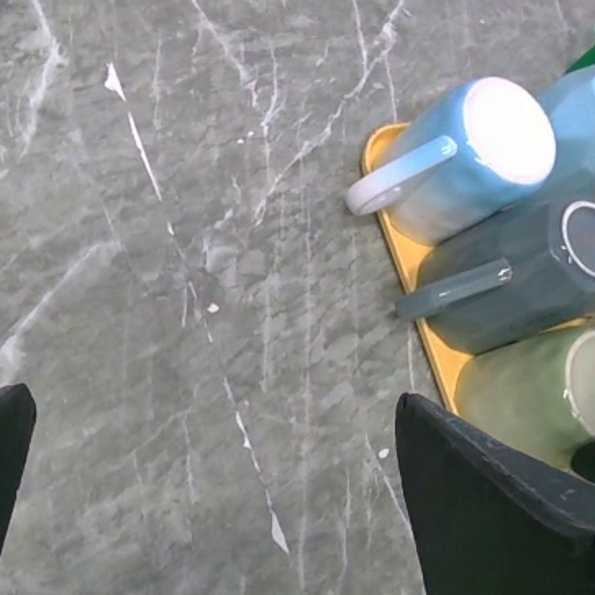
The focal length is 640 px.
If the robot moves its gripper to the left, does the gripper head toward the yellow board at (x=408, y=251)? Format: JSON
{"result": false}
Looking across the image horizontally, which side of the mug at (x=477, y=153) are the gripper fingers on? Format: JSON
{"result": "left"}
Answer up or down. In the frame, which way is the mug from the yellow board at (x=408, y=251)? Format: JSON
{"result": "up"}
